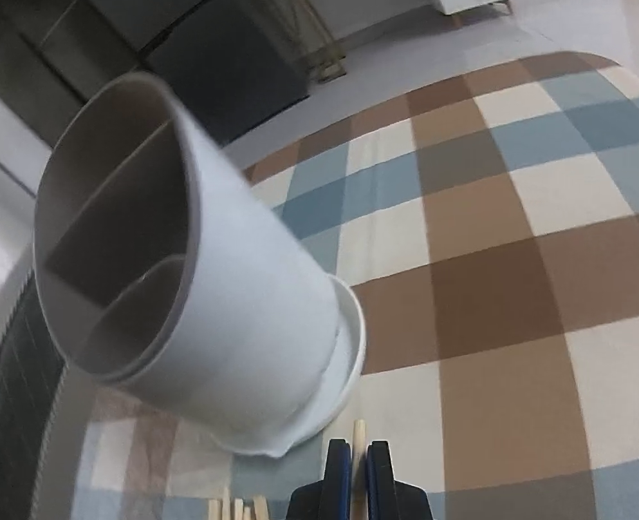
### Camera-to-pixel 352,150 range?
0.364 m

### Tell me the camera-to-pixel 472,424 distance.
0.150 m

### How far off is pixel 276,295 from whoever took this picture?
0.155 m

